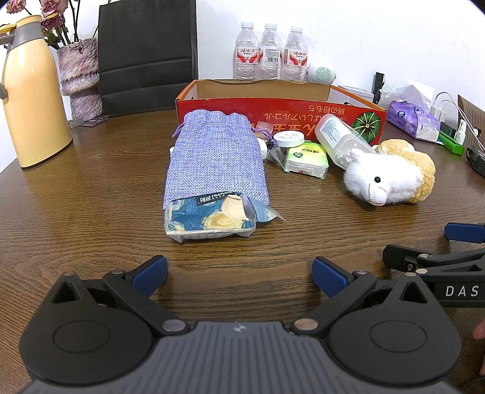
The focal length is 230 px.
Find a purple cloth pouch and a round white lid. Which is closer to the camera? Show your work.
Purple cloth pouch: at (216, 156), depth ≈ 22.6 cm
Round white lid: at (290, 138), depth ≈ 27.2 cm
Comparison: 22.6 < 27.2
Answer: purple cloth pouch
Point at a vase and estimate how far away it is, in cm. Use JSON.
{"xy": [78, 58], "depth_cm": 38.2}
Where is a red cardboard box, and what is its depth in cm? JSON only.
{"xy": [288, 104], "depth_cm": 28.3}
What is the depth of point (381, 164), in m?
0.194
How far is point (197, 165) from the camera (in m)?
0.219
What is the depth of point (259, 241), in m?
0.178
